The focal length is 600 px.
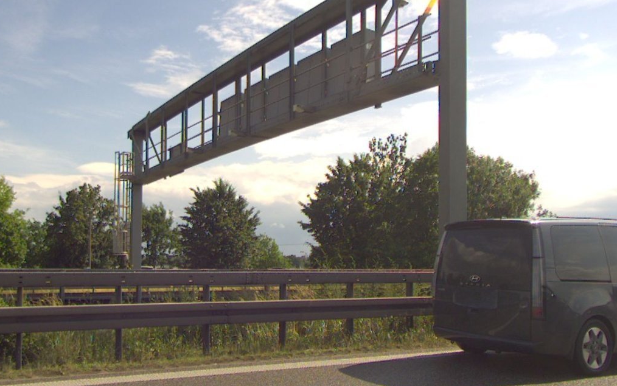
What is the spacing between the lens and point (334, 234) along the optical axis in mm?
42873

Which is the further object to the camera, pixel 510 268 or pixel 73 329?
pixel 73 329

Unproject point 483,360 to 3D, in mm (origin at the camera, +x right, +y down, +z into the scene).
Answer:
(2302, 2166, 8343)

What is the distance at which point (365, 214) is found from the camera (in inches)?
1683

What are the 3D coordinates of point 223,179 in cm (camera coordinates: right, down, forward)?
(-658, -102, 4572)

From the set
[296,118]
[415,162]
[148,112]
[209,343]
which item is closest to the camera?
[209,343]

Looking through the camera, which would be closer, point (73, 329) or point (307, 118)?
point (73, 329)

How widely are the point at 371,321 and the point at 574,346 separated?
3.55m

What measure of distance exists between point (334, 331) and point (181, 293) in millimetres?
2617

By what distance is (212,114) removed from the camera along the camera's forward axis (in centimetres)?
2352

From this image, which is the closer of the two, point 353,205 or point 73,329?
point 73,329

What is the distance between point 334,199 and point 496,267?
33.3 metres

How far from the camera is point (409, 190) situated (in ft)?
146

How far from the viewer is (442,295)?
27.1 feet

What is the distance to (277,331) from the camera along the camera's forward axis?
928cm

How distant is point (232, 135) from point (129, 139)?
11.5 m

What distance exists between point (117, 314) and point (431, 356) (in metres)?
4.35

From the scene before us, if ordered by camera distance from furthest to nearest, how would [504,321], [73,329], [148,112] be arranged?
[148,112] > [73,329] > [504,321]

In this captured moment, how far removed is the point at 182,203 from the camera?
4518 centimetres

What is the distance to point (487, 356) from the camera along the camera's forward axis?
8745 mm

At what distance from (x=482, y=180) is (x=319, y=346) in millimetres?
38324

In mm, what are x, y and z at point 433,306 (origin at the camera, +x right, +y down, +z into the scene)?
(1630, 1460, 8235)

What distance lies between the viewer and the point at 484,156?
4512cm
